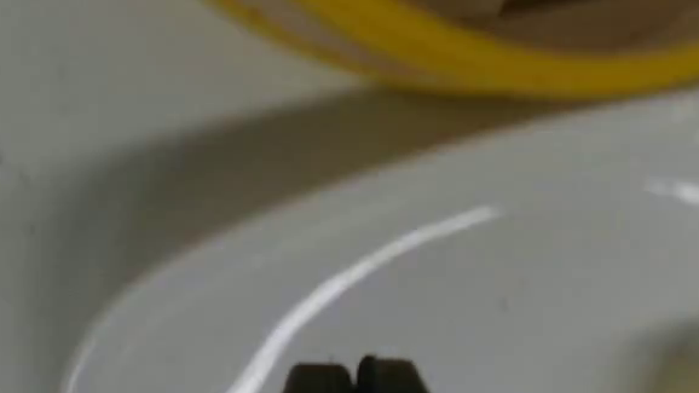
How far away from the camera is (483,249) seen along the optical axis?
286 mm

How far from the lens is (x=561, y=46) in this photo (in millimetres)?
257

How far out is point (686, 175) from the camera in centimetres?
30.5

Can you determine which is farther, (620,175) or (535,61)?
(620,175)

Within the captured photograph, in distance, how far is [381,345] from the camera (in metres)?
0.278

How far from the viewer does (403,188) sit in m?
0.271

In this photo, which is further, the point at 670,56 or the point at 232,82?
the point at 232,82

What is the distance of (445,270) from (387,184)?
0.030 metres

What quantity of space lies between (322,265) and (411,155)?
0.124 feet

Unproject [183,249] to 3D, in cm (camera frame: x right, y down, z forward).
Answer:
(-3.9, 1.2, 25.3)

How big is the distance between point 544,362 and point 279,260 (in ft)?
0.267

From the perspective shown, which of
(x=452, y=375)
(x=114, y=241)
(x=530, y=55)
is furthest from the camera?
(x=452, y=375)

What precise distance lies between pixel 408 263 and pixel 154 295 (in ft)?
0.216

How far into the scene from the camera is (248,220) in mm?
260

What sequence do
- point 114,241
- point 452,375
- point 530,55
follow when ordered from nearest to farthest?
point 530,55 → point 114,241 → point 452,375

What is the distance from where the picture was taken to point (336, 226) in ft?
0.879

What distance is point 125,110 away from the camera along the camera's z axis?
253 millimetres

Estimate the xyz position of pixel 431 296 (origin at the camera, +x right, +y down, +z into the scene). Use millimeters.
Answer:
(21, 26, 282)

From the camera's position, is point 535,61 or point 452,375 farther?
point 452,375

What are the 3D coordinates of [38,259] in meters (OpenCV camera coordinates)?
(-0.071, 0.014, 0.249)

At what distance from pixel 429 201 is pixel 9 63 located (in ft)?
0.352

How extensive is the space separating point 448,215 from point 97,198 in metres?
0.088

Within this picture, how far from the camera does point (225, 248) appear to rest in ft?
0.840
